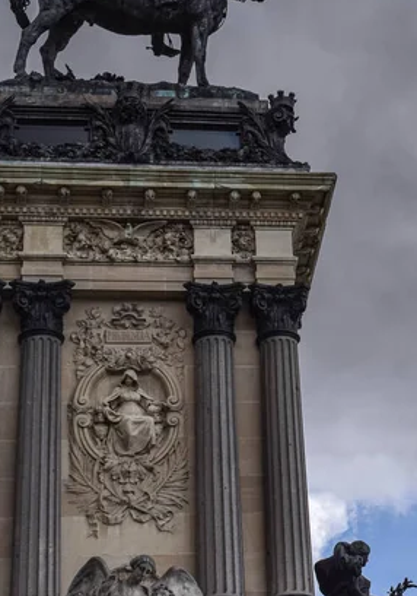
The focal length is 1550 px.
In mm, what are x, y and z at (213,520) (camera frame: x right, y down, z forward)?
(69, 3003, 20999)

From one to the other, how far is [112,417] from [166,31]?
7.51m

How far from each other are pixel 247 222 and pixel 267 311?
4.94 feet

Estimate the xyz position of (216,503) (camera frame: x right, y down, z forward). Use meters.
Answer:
(0.11, 2.78, 21.09)

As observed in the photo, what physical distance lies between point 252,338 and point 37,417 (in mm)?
3452

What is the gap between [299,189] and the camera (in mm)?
23093

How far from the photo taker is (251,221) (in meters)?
23.1

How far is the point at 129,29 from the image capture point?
1022 inches

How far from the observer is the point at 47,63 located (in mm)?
25417

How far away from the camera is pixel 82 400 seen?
21891mm

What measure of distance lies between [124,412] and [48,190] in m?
3.50

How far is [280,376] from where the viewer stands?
22.1 meters

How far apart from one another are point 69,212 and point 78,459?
375 centimetres

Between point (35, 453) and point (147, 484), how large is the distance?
64.0 inches

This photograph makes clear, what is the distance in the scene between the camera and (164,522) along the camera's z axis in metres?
21.2

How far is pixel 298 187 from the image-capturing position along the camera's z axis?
23.1 meters

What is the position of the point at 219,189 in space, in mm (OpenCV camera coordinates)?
(161, -1601, 22931)

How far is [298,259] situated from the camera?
24483mm
